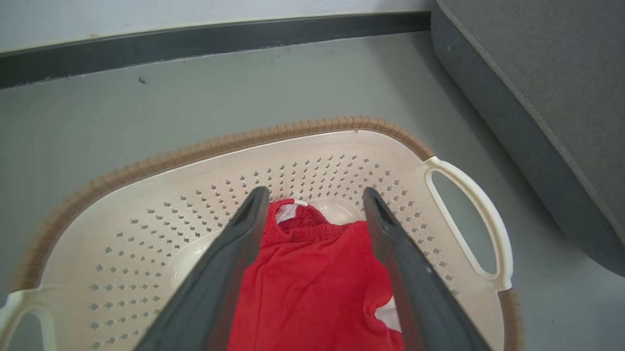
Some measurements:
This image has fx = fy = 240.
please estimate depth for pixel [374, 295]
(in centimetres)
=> About 24.3 cm.
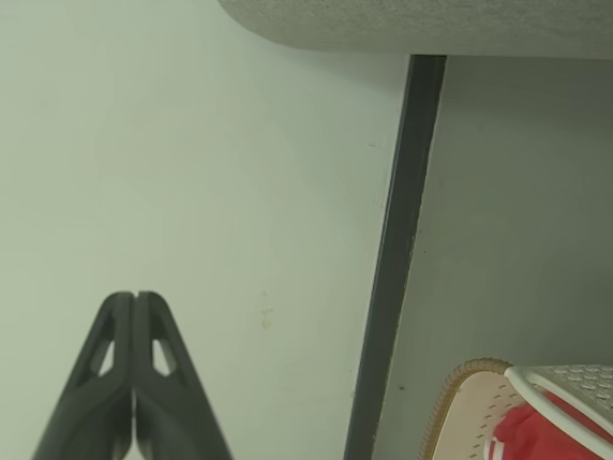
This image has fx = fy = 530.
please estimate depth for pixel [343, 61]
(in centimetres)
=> About 65.7 cm.
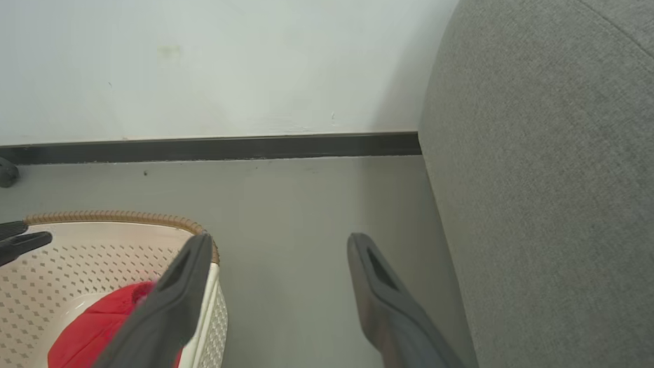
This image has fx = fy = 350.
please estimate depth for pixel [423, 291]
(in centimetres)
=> About 43.5 cm.
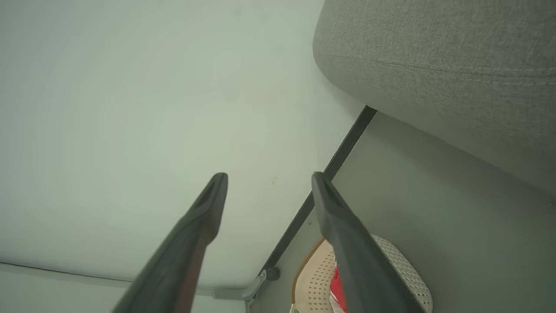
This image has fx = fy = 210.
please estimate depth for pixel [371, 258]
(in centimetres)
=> About 6.4 cm.
